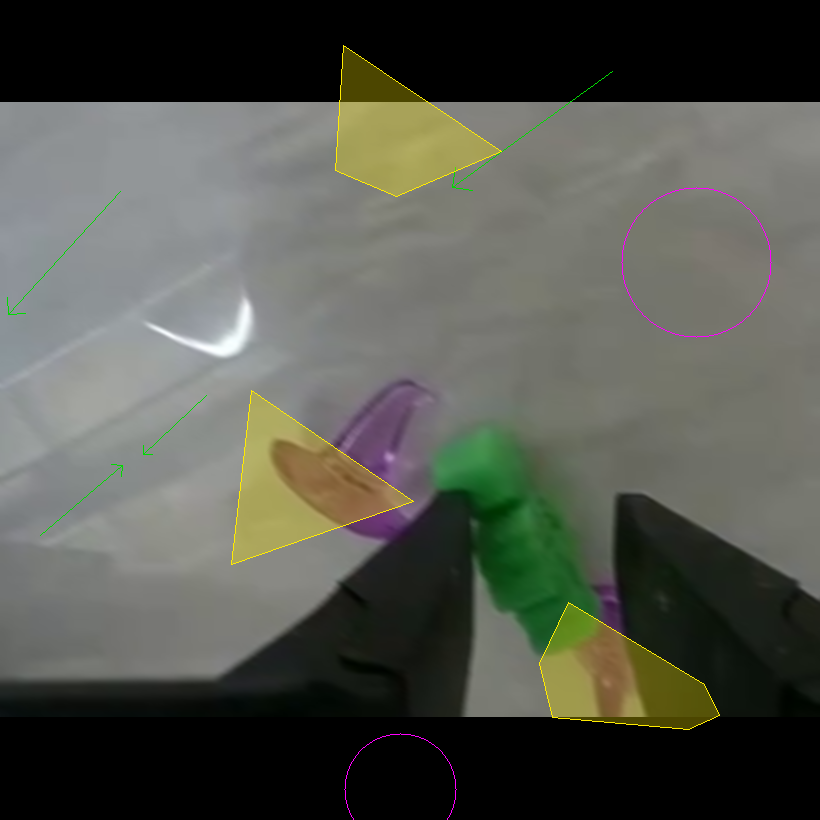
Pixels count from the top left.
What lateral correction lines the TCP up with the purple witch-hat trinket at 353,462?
3.0 centimetres left

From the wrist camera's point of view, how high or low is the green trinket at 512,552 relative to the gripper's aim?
0.2 centimetres down

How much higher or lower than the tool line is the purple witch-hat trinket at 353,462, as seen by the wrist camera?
0.5 centimetres up

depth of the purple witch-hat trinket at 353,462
11.7 centimetres

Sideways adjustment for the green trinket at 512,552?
0.5 centimetres left

